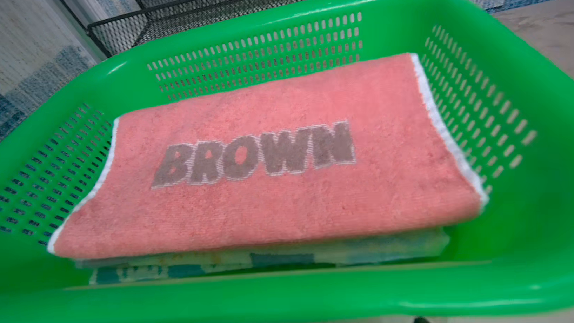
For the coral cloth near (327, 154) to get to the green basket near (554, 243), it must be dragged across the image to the right.
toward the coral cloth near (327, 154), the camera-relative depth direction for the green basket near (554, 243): farther
